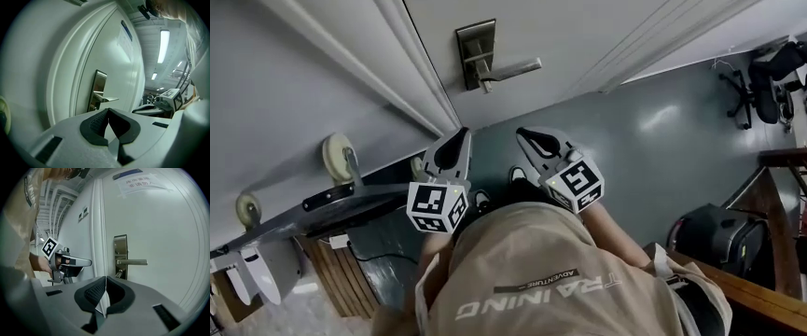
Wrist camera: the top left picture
<question>Find the distance between the key at (94, 108) and the camera. Give it in cm. Leave out the unit.</question>
<answer>23.9</answer>
<question>I'm wondering how far the point at (129, 80) is from the key at (94, 108). Give it in cm. Leave out the unit.</question>
<answer>49.7</answer>
<question>How far off is the point at (77, 64) from whoever took this picture? Give it in cm. Leave out the unit.</question>
<answer>15.8</answer>
<question>closer one? the point at (96, 72) / the point at (127, 48)</question>
<answer>point at (96, 72)</answer>
<question>The point at (114, 77) to the point at (77, 64), how far? Give it in cm. Leave out the unit.</question>
<answer>24.2</answer>
